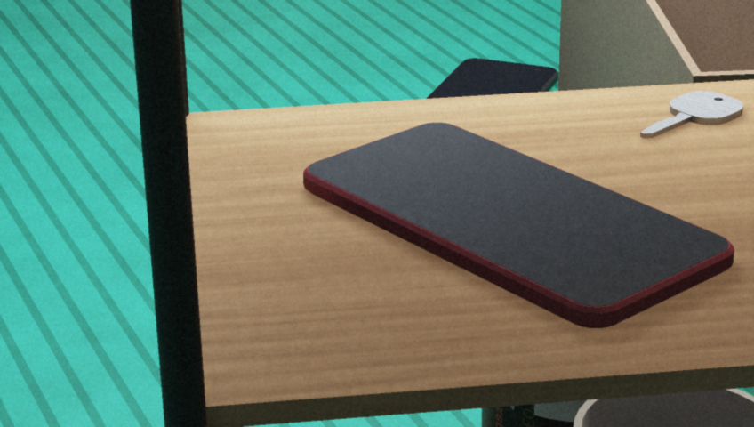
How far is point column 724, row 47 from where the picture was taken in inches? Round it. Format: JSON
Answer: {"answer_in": 49}
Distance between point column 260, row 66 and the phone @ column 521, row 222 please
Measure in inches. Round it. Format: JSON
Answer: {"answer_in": 29}
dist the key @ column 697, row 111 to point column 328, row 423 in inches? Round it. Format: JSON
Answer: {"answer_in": 10}
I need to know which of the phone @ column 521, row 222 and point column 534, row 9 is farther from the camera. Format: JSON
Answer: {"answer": "point column 534, row 9"}
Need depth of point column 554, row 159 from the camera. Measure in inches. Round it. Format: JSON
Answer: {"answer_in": 27}
